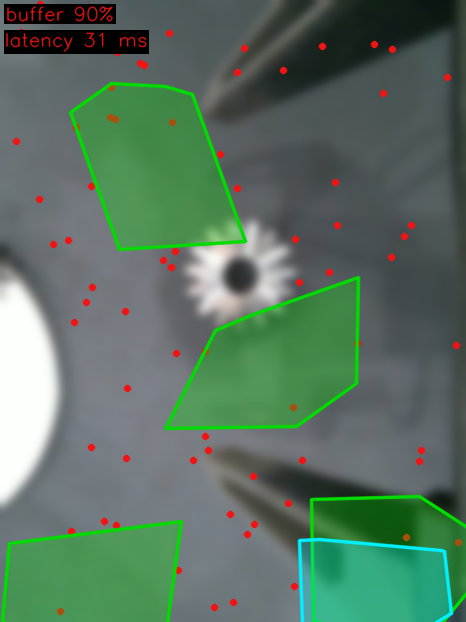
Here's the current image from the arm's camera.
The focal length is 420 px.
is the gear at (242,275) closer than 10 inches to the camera yep
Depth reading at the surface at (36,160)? 6.9 inches
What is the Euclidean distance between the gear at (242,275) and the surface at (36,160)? 3.9 inches
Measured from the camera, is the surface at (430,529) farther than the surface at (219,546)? nope
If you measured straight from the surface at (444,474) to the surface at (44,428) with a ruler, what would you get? 7.2 inches
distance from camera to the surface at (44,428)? 6.8 inches
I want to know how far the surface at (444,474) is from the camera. 7.7 inches
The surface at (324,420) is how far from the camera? 7.5 inches
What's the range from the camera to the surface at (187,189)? 7.2 inches
